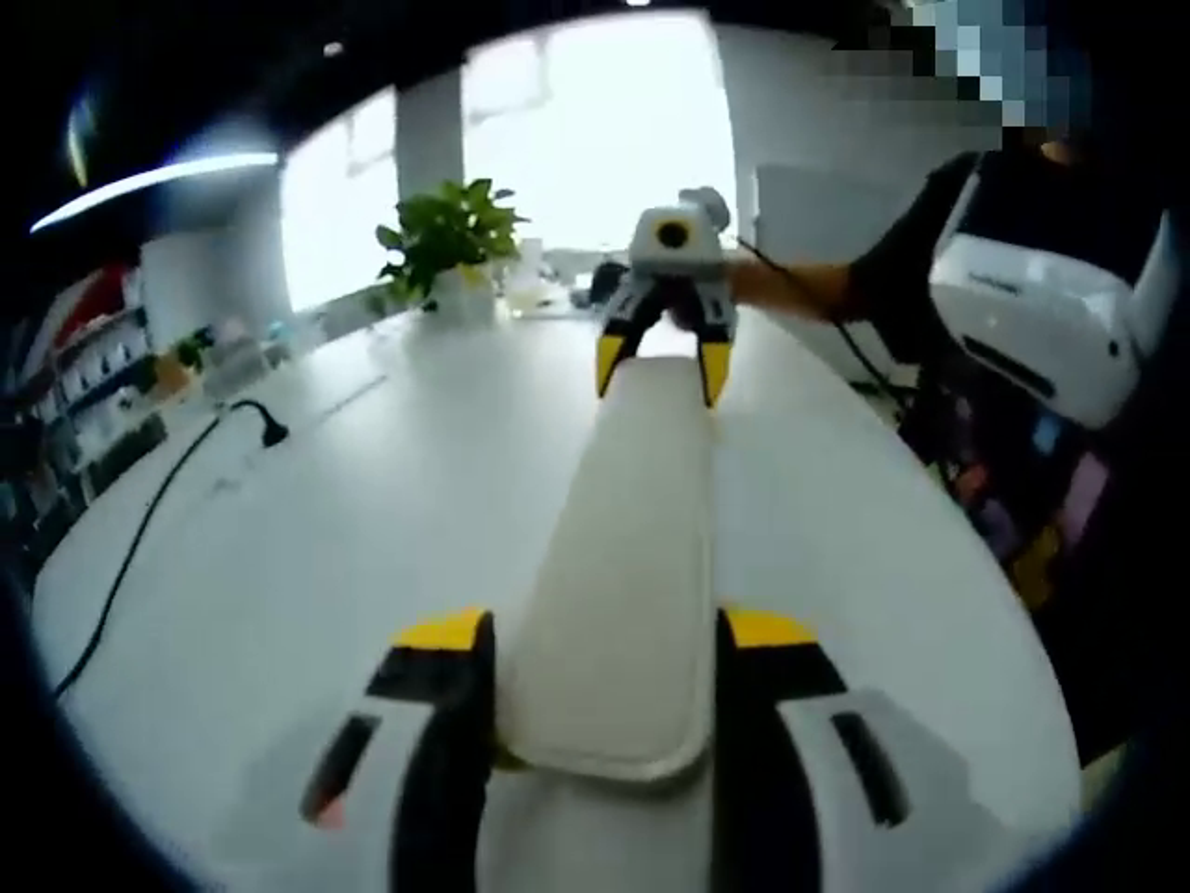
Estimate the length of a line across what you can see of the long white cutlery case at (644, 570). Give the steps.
Physical size ~ 5.3 cm
Endpoints: (540, 570), (713, 570)
Size in pixels = 713 - 540 = 173 px
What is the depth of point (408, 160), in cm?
215.3
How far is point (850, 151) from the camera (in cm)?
156.0
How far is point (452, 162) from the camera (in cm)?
214.3
